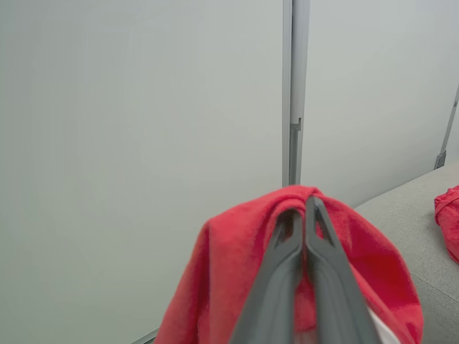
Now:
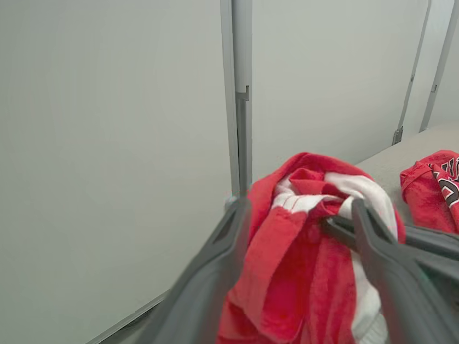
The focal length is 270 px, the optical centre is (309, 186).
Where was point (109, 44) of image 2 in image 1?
[200, 91]
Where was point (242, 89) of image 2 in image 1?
[296, 121]
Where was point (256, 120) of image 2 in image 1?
[306, 147]
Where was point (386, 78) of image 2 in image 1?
[428, 105]
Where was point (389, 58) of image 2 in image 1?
[431, 86]
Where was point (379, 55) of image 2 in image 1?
[421, 84]
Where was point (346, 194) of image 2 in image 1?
moved
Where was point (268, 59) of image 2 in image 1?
[319, 95]
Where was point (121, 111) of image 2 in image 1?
[204, 141]
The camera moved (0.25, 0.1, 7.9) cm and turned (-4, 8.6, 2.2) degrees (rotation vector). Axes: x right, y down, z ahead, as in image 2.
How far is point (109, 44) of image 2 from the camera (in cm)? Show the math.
In image 1: (200, 91)
Lens distortion: too large to triangulate
Depth ≈ 37.2 cm
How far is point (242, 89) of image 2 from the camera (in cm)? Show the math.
In image 1: (296, 121)
Lens distortion: small
Without the rotation = (296, 121) rotated by (4, -8.6, -2.2) degrees = (251, 101)
Disparity in y = 101 - 89 = 12 px
Pixels from centre = 101 - 186 = -85 px
Depth = (focal length · move down - pixels from centre · move ahead) / disparity = (270 · 0.1 - (-85) · 7.9) / 12 = (27 - (-671.5)) / 12 = 698.5 / 12 = 58.2 cm
